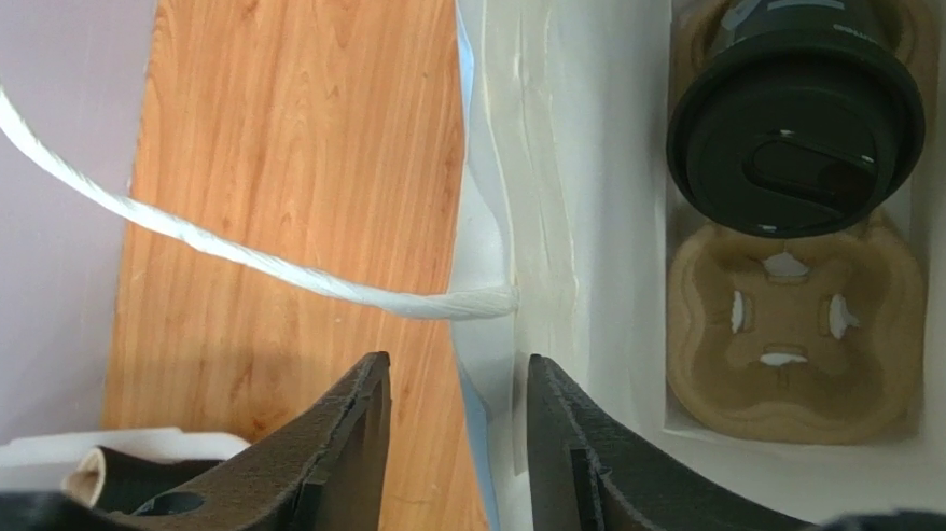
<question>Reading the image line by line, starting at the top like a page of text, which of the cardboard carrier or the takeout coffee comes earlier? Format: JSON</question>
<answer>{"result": "the takeout coffee"}</answer>
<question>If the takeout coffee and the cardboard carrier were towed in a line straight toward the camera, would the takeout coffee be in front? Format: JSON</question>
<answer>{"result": "yes"}</answer>
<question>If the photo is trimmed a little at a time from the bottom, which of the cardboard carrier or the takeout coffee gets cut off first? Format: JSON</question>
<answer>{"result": "the cardboard carrier"}</answer>
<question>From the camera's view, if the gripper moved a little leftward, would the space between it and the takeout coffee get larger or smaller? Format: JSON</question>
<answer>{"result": "larger"}</answer>
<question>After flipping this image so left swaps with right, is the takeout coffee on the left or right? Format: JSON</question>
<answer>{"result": "left"}</answer>
